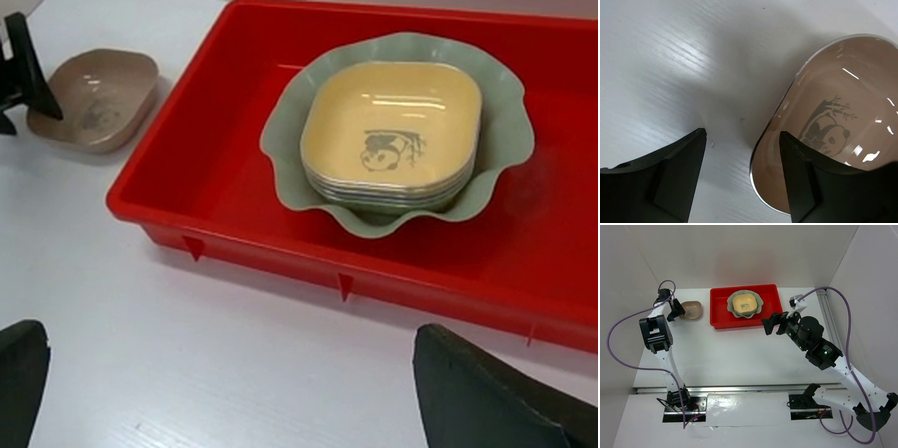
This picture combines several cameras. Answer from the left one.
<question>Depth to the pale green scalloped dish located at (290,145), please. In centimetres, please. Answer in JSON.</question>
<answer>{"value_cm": 57.1}</answer>
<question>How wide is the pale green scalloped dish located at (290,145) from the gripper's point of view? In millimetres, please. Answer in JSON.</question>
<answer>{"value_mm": 214}</answer>
